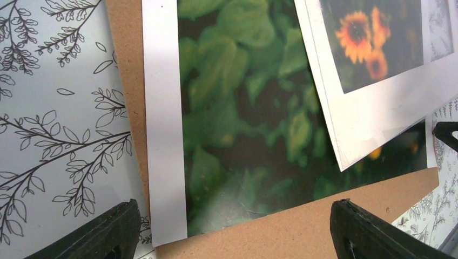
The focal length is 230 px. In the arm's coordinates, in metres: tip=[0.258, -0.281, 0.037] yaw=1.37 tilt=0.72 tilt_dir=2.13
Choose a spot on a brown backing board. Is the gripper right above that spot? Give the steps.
Brown backing board: at (288, 234)
Spot straight below the gripper: (207, 199)
Error right in the picture ≈ 0.056 m
Error up in the picture ≈ -0.030 m
Picture right, in the arm's axes = (cos(yaw), sin(yaw)) = (cos(1.37), sin(1.37)) = (0.199, 0.980)
Picture up, in the arm's axes = (-sin(yaw), cos(yaw)) = (-0.980, 0.199)
Move = error right × picture right + error up × picture up = 0.056 × (0.199, 0.980) + (-0.030) × (-0.980, 0.199) = (0.041, 0.049) m
Goal = tip + move = (0.258, -0.281) + (0.041, 0.049) = (0.299, -0.232) m
Length of the move = √(0.041² + 0.049²) = 0.064 m
Lined up (within 0.02 m)? 0.064 ≥ 0.02, so no
